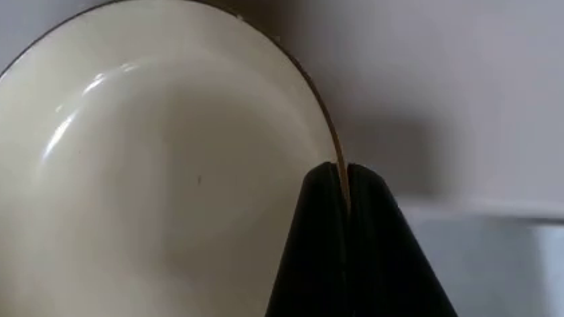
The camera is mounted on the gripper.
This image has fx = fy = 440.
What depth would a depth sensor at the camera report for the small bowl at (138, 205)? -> Around 16.4 cm.
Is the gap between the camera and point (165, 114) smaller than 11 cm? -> Nope.
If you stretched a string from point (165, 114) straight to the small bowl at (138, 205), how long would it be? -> Around 3.5 cm.
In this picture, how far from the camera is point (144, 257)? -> Around 16.1 cm.
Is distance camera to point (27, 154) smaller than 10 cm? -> Nope.
